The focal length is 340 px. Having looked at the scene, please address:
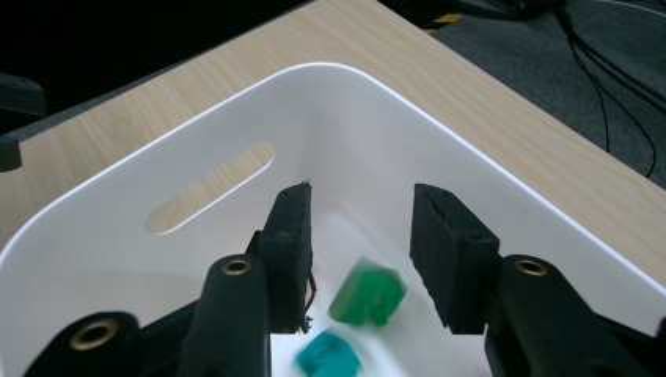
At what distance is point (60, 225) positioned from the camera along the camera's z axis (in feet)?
0.465

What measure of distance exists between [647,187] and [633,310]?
9.71 inches

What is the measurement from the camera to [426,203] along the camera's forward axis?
90mm

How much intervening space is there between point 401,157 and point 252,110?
3.26 inches

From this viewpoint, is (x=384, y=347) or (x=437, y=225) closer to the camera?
(x=437, y=225)

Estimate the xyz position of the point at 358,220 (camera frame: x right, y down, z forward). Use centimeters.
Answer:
(2.1, 2.6, 27.3)

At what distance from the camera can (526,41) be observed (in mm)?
1347

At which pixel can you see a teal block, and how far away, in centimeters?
[330,357], 22.6 centimeters

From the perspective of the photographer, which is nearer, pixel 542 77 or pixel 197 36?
pixel 197 36

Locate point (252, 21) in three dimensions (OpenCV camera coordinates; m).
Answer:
(-0.243, -0.506, 1.030)

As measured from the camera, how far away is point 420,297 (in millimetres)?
247

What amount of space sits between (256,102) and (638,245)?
1.035 ft

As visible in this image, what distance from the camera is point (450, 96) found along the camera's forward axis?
361 mm

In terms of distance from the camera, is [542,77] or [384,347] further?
[542,77]

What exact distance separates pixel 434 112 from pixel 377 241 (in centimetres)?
16.2

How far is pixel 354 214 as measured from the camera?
0.897 ft

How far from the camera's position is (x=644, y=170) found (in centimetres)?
104.0

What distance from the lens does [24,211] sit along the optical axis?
1.014 ft
